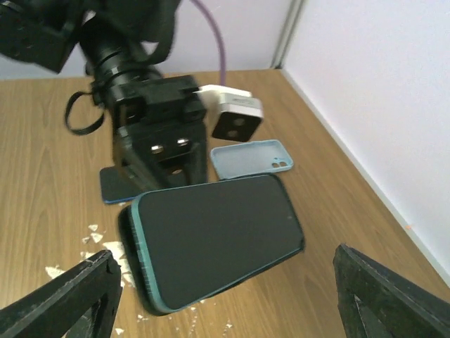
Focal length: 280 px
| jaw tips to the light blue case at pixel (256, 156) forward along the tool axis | 41.9 centimeters |
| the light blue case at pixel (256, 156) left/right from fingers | right: 5.9 centimeters |
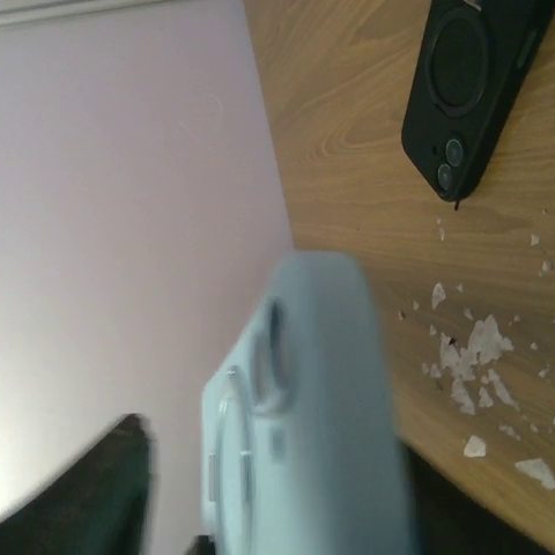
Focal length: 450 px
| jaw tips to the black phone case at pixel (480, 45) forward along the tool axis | 18.2 centimeters |
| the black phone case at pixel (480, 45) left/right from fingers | right: 11.7 centimeters |
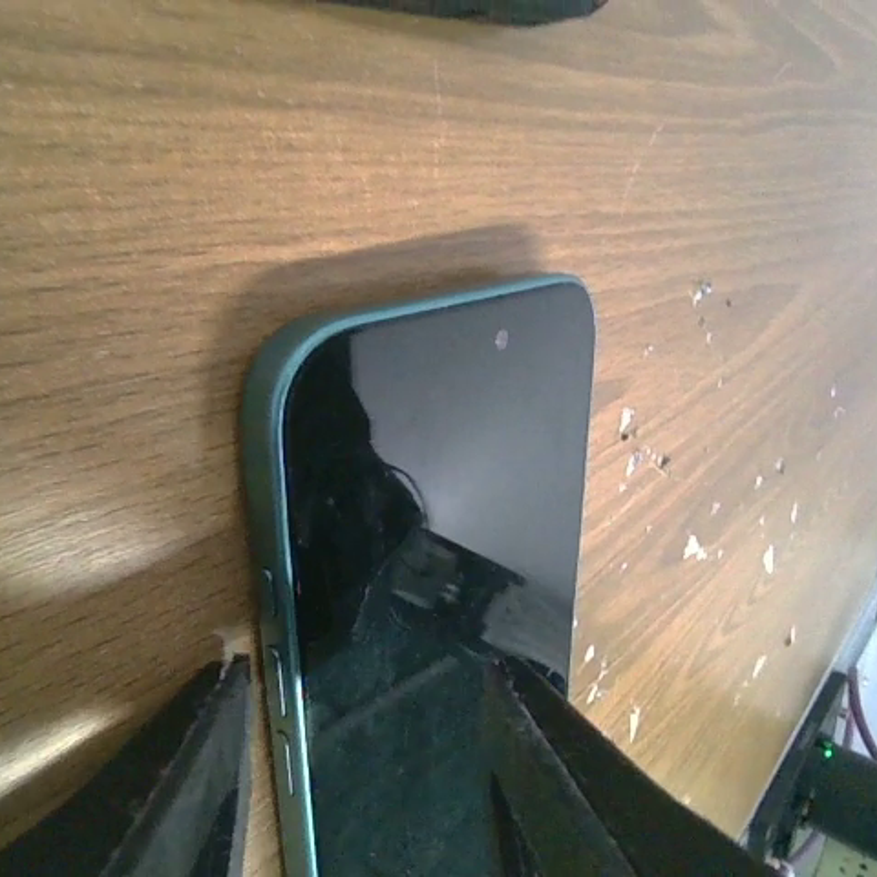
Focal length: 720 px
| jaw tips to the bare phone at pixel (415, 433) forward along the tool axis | 2.0 centimeters |
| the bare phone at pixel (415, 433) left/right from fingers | right: 0.7 centimeters |
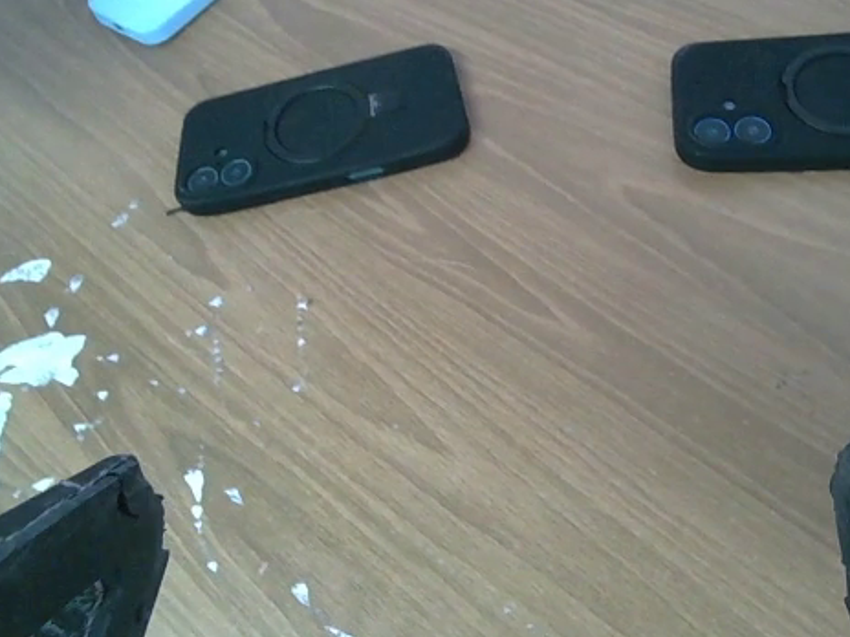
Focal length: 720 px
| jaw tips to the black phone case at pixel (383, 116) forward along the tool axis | 28.4 centimeters |
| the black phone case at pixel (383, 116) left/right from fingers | left: 5.6 centimeters |
